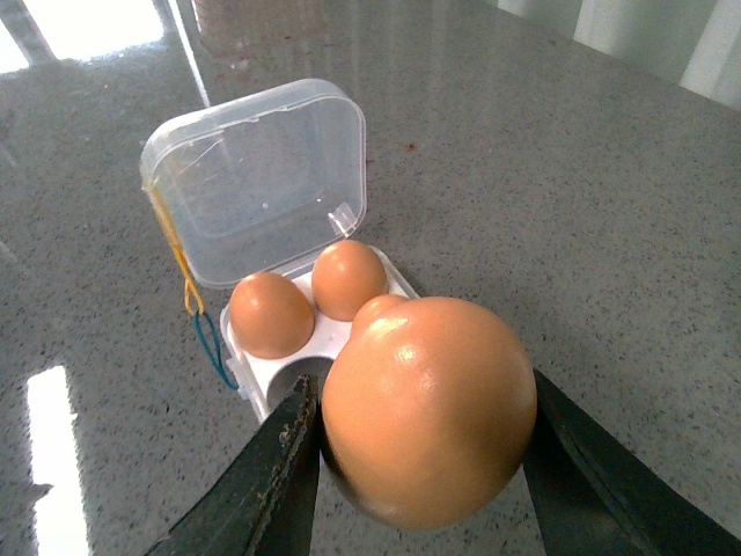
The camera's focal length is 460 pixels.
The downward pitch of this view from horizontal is 47 deg.
